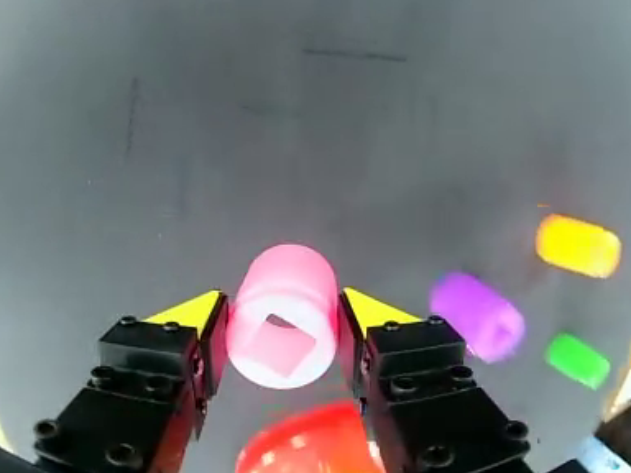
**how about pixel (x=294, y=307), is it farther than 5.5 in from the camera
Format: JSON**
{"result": false}

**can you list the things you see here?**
black and yellow gripper, several colourful objects, grey surface

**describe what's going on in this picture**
a black gripper with yellow parts is holding a pink cylinder with an opening in its end over a dark grey surface. several other brightly coloured objects are scattered nearby, including a shiny red one at the bottom and orange, purple and green ones on the right.

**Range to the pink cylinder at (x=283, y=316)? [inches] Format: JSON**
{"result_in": 4.0}

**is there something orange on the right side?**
yes, there's a small orange object on the right.

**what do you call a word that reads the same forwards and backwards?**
it's called a palindrome.

